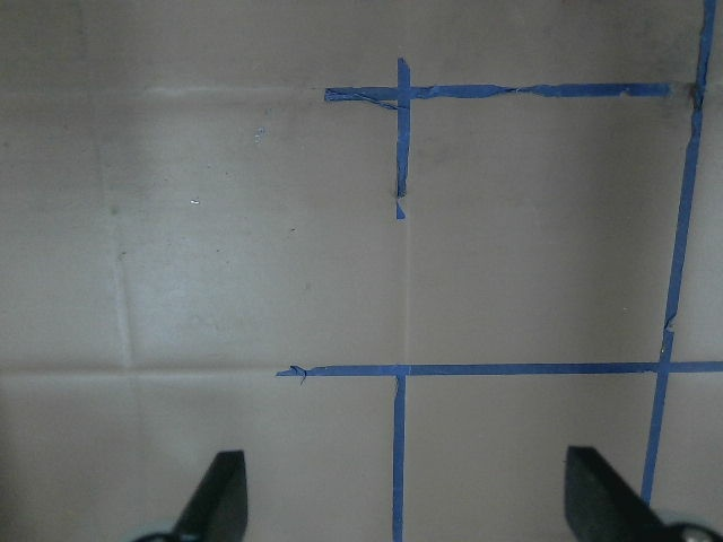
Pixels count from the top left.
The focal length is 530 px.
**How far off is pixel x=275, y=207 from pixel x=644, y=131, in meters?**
Approximately 0.310 meters

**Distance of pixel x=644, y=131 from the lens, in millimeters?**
Approximately 428 millimeters

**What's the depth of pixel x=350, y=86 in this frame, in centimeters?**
Approximately 42.1 centimeters

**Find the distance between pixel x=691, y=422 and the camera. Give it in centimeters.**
Approximately 49.0 centimeters

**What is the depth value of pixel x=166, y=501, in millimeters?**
Approximately 512 millimeters

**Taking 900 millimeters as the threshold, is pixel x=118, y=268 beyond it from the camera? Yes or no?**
No

